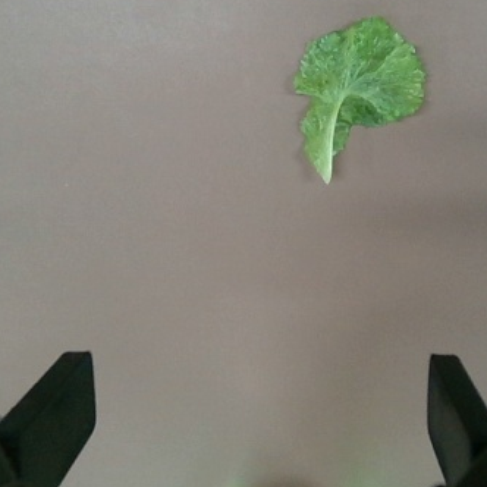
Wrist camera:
Relative to the hand, does the lettuce fall on the left or right?
Answer: right
In the gripper's frame of reference, is the lettuce up or down from the jaws' axis, and how much? Roughly is fine.
Answer: up 5 inches
How far forward, along the gripper's axis, is the lettuce from the tips of the jaws? Roughly is fine.
Answer: 17 inches
